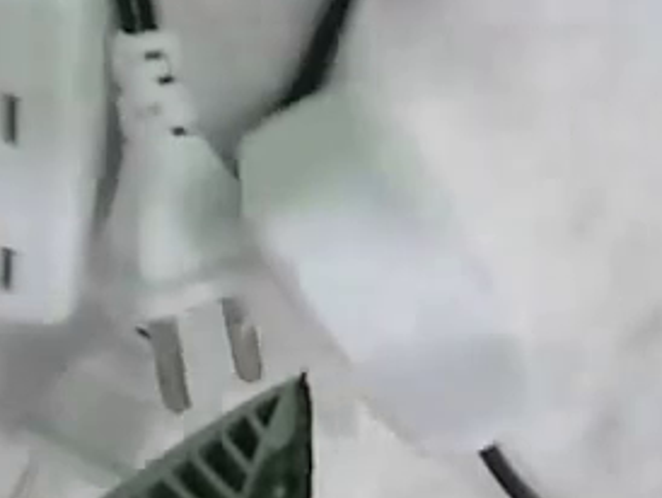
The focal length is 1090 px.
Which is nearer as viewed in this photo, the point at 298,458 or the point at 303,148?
the point at 298,458

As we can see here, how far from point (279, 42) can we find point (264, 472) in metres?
0.070

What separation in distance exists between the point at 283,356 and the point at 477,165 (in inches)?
1.77

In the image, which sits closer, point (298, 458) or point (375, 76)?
point (298, 458)

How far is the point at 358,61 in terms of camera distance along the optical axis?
0.157 metres

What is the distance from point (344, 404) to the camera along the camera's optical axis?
18.4cm

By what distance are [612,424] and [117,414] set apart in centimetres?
8.3

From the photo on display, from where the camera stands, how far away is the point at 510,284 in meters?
0.173

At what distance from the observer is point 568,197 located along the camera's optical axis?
0.544 feet

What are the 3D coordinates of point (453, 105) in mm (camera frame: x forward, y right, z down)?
(159, 18, -21)

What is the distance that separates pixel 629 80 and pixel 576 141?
0.038 ft

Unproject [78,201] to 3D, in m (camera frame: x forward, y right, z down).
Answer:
(0.152, -0.035, -0.007)

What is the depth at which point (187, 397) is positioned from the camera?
0.587ft

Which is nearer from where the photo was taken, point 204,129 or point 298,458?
point 298,458

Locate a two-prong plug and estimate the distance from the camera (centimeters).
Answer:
(172,230), 15.7 centimeters

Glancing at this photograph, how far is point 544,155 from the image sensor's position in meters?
0.163

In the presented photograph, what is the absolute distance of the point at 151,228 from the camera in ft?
0.512

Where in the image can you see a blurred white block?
[378,267]

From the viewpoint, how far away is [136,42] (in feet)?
0.489
